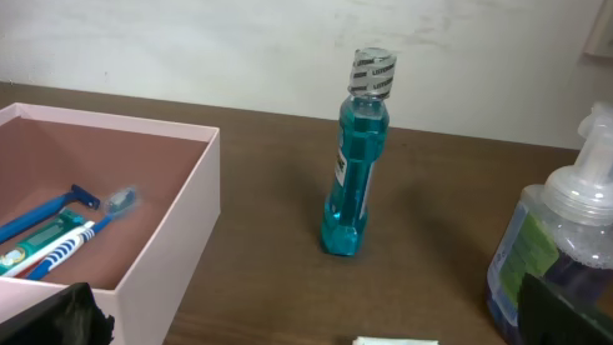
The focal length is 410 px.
**Question:** From the tips of the fingers, how far forward along the approach axis is the small blue razor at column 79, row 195?
**Answer:** 265 mm more.

**Question:** From the tips of the fingers, how far forward along the approach axis is the blue bottle at column 362, row 113?
**Answer:** 215 mm more.

**Question:** Tell me if the small blue razor is further right than the fingers.
**Answer:** No.

**Question:** Horizontally speaking, is the blue bottle at column 362, row 113 right of the tool tip?
**Answer:** Yes.

